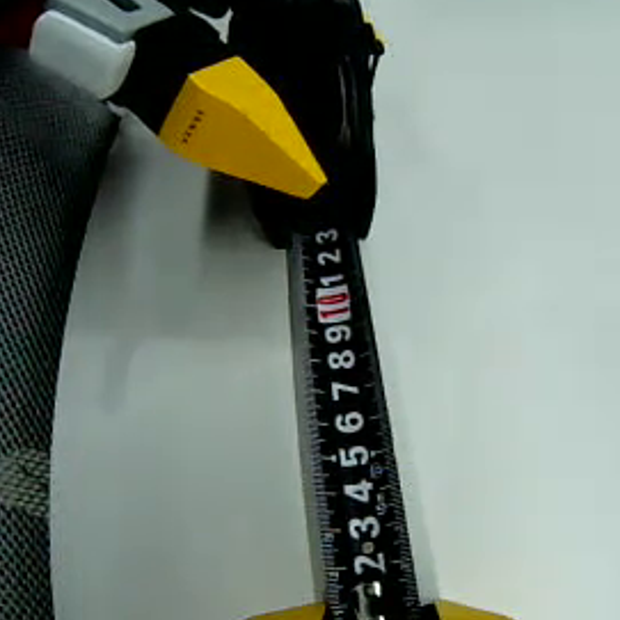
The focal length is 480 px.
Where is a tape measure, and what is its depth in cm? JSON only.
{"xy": [353, 479], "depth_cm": 12.1}
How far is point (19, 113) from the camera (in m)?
0.177
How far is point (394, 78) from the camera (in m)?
0.223
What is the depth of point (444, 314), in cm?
16.6
